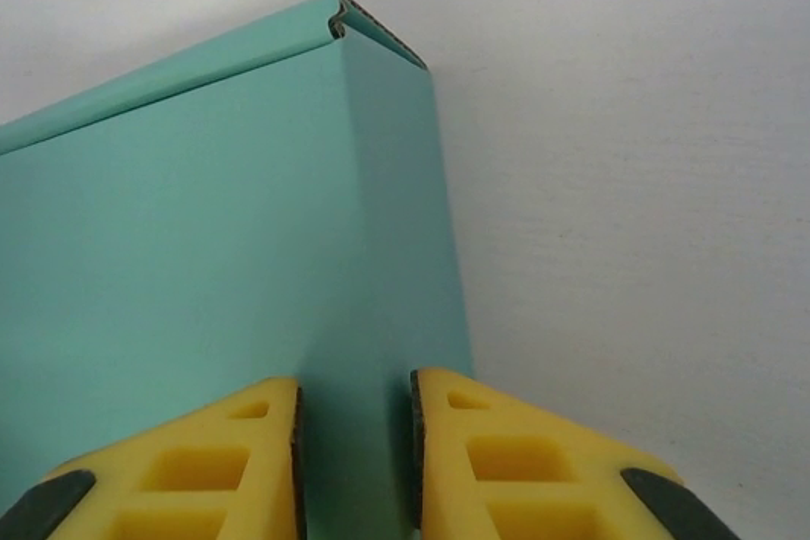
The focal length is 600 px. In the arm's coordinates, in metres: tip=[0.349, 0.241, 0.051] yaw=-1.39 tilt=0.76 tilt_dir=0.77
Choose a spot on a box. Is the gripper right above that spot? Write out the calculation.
Box: at (219, 221)
Spot straight below the gripper: (359, 408)
Gap right in the picture ~ -0.023 m
Gap up in the picture ~ 0.030 m
Picture right, in the arm's axes = (cos(yaw), sin(yaw)) = (cos(-1.39), sin(-1.39)) = (0.180, -0.984)
Picture up, in the arm's axes = (-sin(yaw), cos(yaw)) = (0.984, 0.180)
Move = gap right * picture right + gap up * picture up = -0.023 * (0.180, -0.984) + 0.030 * (0.984, 0.180) = (0.025, 0.028) m
Goal = tip + move = (0.349, 0.241) + (0.025, 0.028) = (0.374, 0.269) m
Distance to move = sqrt(0.025**2 + 0.028**2) = 0.038 m
Lined up (within 0.02 m)? 0.038 >= 0.02, so no
